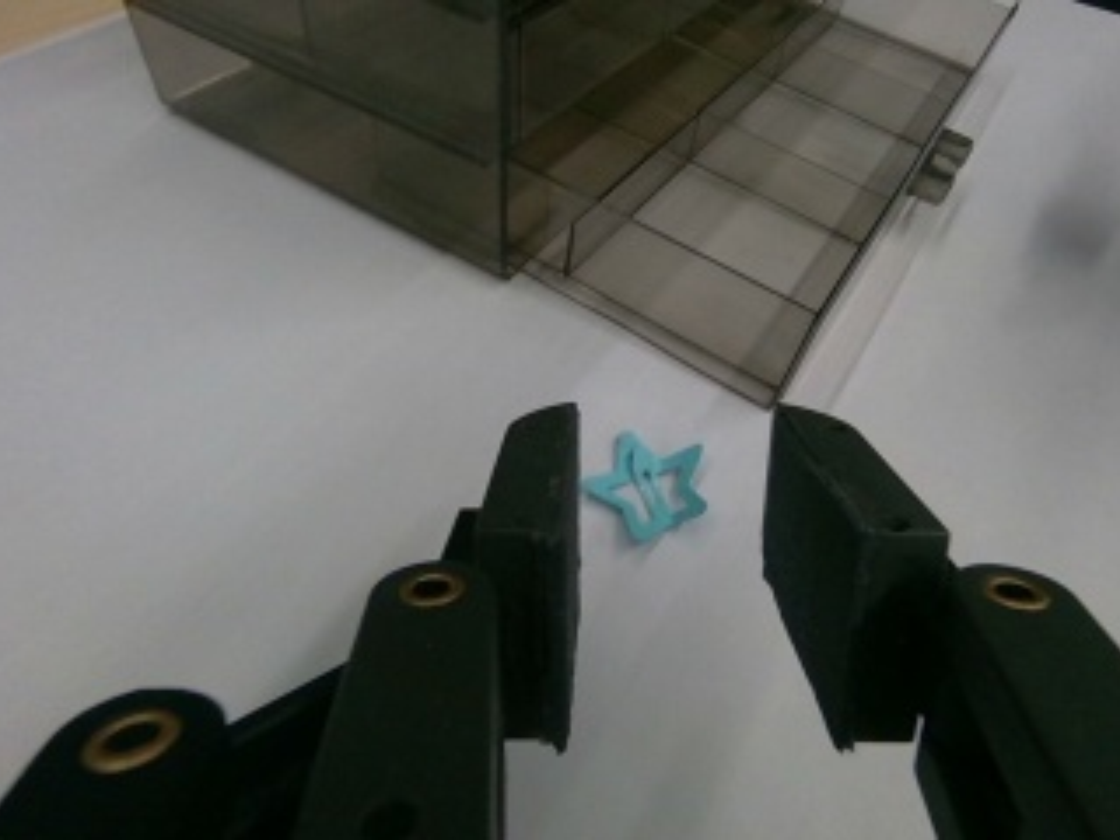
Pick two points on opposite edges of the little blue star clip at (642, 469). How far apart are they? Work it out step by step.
Physical size ≈ 2.5 cm
Opposite edges: (615, 442), (692, 519)
Size in pixels = √((692 - 615)² + (519 - 442)²) = 109 px
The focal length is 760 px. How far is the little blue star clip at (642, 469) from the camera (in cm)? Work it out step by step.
Depth = focal length · physical size / size in pixels = 760 · 2.5 / 109 = 17.4 cm
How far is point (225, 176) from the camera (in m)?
0.220
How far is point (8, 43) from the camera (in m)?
0.247
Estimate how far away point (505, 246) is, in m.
0.197
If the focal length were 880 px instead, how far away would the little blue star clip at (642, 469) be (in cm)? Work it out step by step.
Depth = focal length · physical size / size in pixels = 880 · 2.5 / 109 = 20.2 cm
